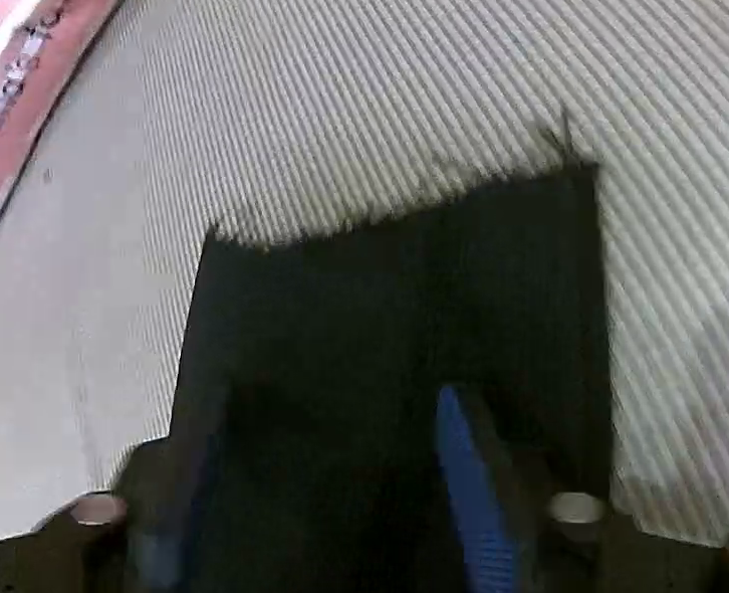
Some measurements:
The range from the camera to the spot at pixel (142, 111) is 0.24 m.
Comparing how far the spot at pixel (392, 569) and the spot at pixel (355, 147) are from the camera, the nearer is the spot at pixel (392, 569).
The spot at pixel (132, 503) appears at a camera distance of 0.08 m.
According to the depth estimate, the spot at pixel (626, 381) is 0.11 m from the camera.
